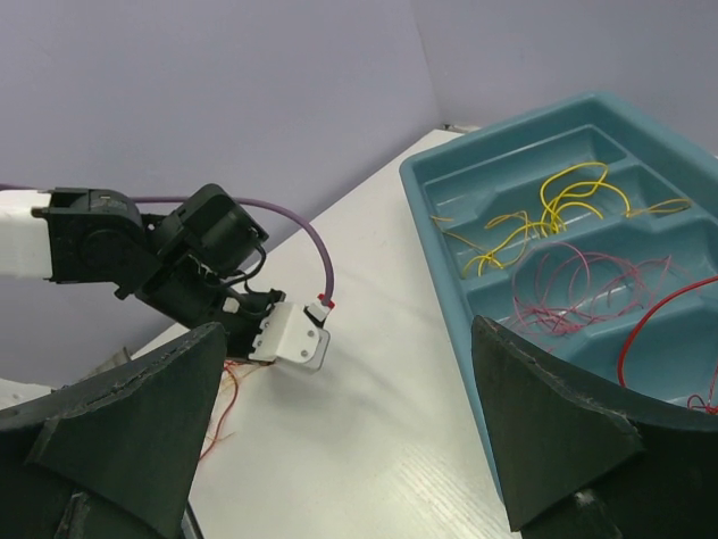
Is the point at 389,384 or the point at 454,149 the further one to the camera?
the point at 454,149

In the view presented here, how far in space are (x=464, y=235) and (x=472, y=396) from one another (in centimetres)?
27.5

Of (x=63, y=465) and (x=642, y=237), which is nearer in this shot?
(x=63, y=465)

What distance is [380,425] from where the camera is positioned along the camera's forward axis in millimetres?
455

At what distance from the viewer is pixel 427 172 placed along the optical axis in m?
0.653

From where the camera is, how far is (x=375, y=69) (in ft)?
2.642

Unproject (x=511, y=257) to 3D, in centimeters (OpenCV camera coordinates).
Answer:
(18.6, -1.4, 54.3)

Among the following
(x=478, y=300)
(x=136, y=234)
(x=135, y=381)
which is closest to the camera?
(x=135, y=381)

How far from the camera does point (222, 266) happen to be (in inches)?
15.66

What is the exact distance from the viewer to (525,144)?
636mm

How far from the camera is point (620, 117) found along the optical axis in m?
0.552

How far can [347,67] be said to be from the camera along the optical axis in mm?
773

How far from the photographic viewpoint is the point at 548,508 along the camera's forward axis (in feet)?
0.286

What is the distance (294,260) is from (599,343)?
486 millimetres

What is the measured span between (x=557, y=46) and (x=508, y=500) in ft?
2.305

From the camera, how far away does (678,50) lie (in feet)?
1.745

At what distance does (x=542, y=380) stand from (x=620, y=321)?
12.53 inches

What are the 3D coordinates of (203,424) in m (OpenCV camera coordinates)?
(-0.044, 0.044, 0.128)

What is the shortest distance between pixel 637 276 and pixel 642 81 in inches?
11.99

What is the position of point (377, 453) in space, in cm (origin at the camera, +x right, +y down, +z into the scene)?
(1.8, 17.8, 43.4)

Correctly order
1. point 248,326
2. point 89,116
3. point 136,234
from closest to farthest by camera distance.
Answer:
point 136,234
point 248,326
point 89,116

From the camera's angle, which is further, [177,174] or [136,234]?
[177,174]

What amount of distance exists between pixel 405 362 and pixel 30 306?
0.529 m
